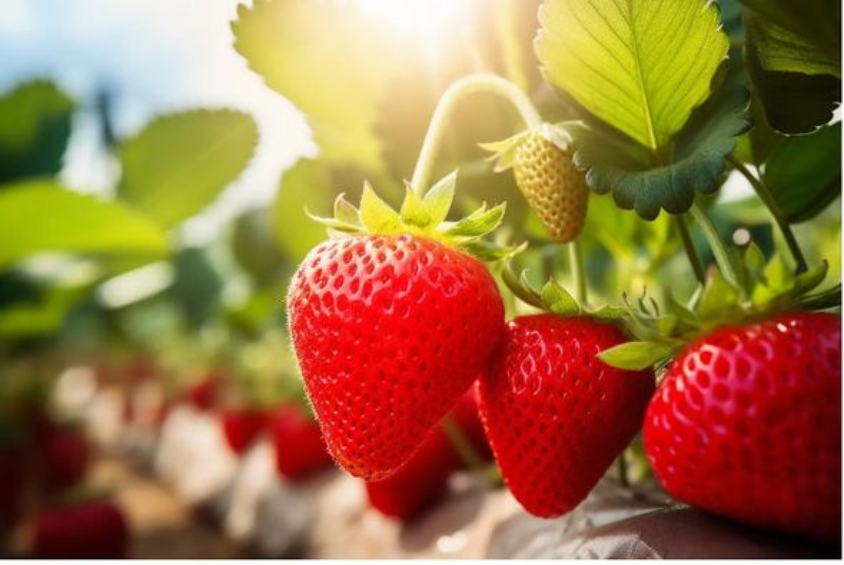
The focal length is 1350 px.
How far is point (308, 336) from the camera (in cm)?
24.6
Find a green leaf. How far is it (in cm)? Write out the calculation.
Location: (680, 166)
Endpoints: (591, 188), (748, 126)
Size in the image = √((748 − 591)² + (188 − 126)²) = 169 px
True size ≈ 2.9 cm
Depth = focal length × true size / size in the image = 1350 × 2.9 / 169 = 23.2 cm
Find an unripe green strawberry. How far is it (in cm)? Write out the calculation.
Location: (551, 186)
Endpoints: (527, 135), (575, 236)
Size in the image = √((575 − 527)² + (236 − 135)²) = 112 px
True size ≈ 2.0 cm
Depth = focal length × true size / size in the image = 1350 × 2.0 / 112 = 24.1 cm
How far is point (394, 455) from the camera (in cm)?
24.4
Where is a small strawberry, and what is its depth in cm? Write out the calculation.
Location: (394, 325)
Endpoints: (354, 474), (445, 179)
Size in the image = √((445 − 354)² + (474 − 179)²) = 309 px
True size ≈ 5.5 cm
Depth = focal length × true size / size in the image = 1350 × 5.5 / 309 = 24.0 cm
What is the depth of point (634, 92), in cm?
23.7
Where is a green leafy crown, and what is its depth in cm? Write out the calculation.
Location: (422, 220)
Endpoints: (311, 215), (522, 246)
Size in the image = √((522 − 311)² + (246 − 215)²) = 213 px
True size ≈ 3.9 cm
Depth = focal length × true size / size in the image = 1350 × 3.9 / 213 = 24.7 cm
